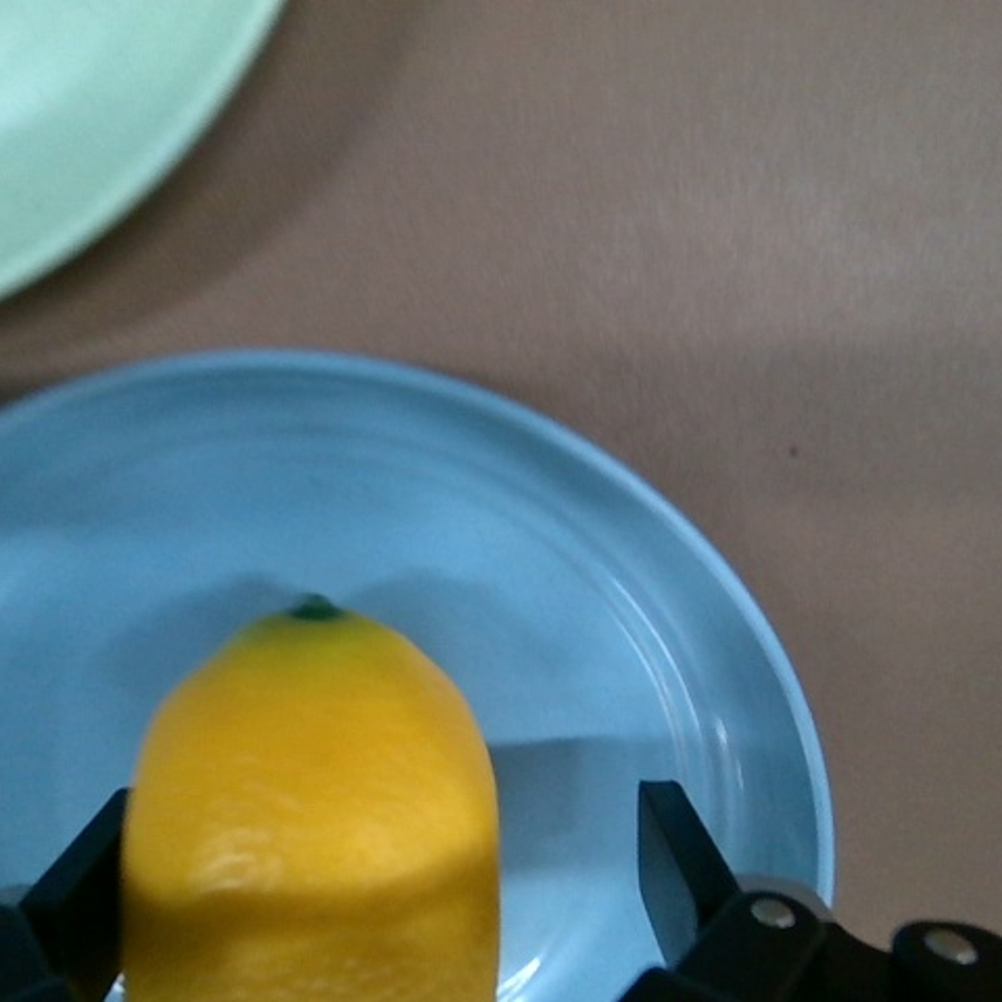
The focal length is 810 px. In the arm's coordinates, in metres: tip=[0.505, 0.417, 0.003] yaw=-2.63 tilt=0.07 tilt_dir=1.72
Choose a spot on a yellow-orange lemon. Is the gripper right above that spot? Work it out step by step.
Yellow-orange lemon: pixel (314, 815)
Going straight down, the gripper lands at: (404, 771)
Error right in the picture: about -0.007 m
Error up in the picture: about 0.026 m, after correcting for the viewing angle (in raw pixels, the point is below the landing spot)
Picture right, in the arm's axes = (cos(yaw), sin(yaw)) = (cos(-2.63), sin(-2.63)) = (-0.872, -0.490)
Picture up, in the arm's axes = (-sin(yaw), cos(yaw)) = (0.490, -0.872)
Move = error right * picture right + error up * picture up = -0.007 * (-0.872, -0.490) + 0.026 * (0.490, -0.872) = (0.019, -0.019) m
New position = tip + move = (0.505, 0.417) + (0.019, -0.019) = (0.524, 0.398) m
Length of the move = sqrt(0.019^2 + (-0.019)^2) = 0.027 m
Lined up (within 0.02 m)? 0.027 >= 0.02, so no
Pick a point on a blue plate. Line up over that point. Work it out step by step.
Blue plate: pixel (512, 522)
Going straight down, the gripper lands at: (404, 771)
Error right in the picture: about 0.023 m
Error up in the picture: about 0.056 m
Picture right, in the arm's axes = (cos(yaw), sin(yaw)) = (cos(-2.63), sin(-2.63)) = (-0.872, -0.490)
Picture up, in the arm's axes = (-sin(yaw), cos(yaw)) = (0.490, -0.872)
Move = error right * picture right + error up * picture up = 0.023 * (-0.872, -0.490) + 0.056 * (0.490, -0.872) = (0.007, -0.060) m
New position = tip + move = (0.505, 0.417) + (0.007, -0.060) = (0.512, 0.357) m
Length of the move = sqrt(0.007^2 + (-0.060)^2) = 0.060 m
Lined up before the move (within 0.02 m)? 0.060 >= 0.02, so no
